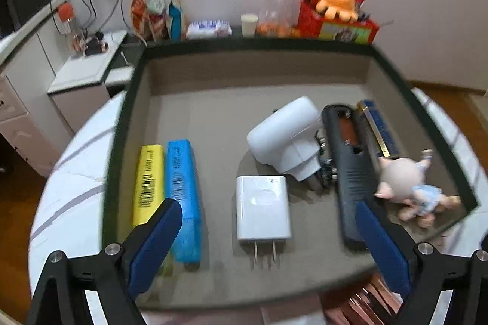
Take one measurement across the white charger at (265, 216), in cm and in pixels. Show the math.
Actual span ≈ 3.7 cm
Opposite edges: (236, 217), (290, 216)
Span in pixels = √((290 - 236)² + (217 - 216)²) = 54 px
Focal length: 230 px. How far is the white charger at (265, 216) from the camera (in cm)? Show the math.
Depth = focal length × actual span / span in pixels = 230 × 3.7 / 54 = 15.8 cm
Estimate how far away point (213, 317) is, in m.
0.120
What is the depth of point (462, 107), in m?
1.621
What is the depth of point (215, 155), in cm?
20.0
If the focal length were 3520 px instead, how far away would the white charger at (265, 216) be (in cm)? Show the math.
Depth = focal length × actual span / span in pixels = 3520 × 3.7 / 54 = 241.2 cm
